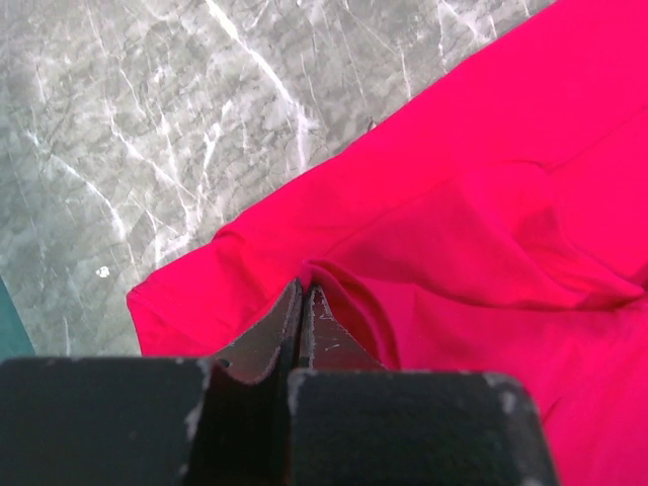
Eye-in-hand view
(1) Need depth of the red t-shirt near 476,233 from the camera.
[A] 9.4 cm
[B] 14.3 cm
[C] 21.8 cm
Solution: [C] 21.8 cm
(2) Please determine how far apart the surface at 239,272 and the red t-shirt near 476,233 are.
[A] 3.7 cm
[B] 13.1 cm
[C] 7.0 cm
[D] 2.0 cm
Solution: [B] 13.1 cm
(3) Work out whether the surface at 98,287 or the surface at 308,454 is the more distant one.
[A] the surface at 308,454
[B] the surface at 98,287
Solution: [B] the surface at 98,287
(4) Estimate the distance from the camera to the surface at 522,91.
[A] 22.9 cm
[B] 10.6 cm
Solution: [A] 22.9 cm
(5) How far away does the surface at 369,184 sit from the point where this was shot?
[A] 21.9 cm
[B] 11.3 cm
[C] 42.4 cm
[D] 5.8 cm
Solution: [A] 21.9 cm
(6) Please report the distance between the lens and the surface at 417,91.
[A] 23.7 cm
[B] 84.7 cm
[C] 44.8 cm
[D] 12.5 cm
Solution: [A] 23.7 cm
